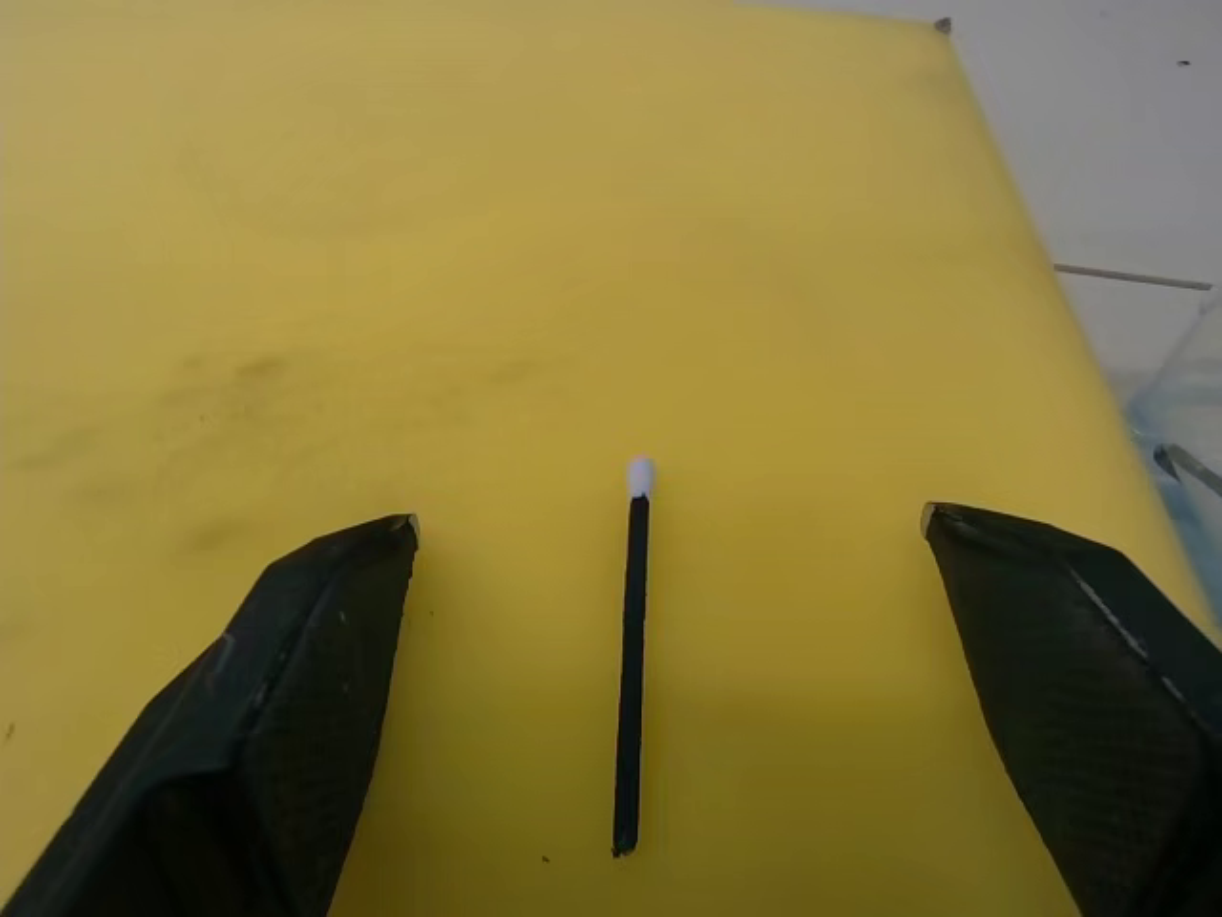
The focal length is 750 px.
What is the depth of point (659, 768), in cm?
8.8
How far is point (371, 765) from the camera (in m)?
0.080
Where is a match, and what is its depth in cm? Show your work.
Location: (631, 656)
Edge pixels: (625, 855), (641, 458)
Span in the image = √((641 - 625)² + (855 - 458)²) = 397 px
True span ≈ 5.1 cm
Depth = focal length · true span / span in the image = 750 · 5.1 / 397 = 9.6 cm
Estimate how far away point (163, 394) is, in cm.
11.6
